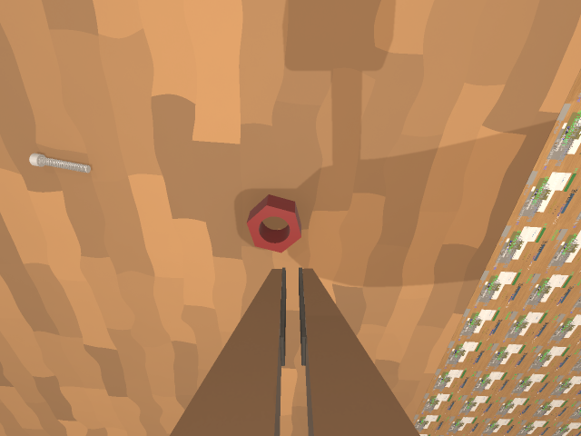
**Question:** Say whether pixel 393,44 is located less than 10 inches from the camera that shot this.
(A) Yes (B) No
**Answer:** (A) Yes

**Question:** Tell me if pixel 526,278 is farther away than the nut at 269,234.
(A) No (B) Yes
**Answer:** (B) Yes

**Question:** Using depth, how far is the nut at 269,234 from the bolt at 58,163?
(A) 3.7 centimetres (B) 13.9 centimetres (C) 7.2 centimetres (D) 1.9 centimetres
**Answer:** (B) 13.9 centimetres

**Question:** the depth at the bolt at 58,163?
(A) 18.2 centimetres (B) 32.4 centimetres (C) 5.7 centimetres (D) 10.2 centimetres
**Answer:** (A) 18.2 centimetres

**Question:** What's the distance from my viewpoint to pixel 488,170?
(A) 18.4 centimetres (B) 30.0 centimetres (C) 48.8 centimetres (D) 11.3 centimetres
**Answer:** (A) 18.4 centimetres

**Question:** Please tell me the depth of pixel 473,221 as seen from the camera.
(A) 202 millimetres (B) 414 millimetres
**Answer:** (A) 202 millimetres

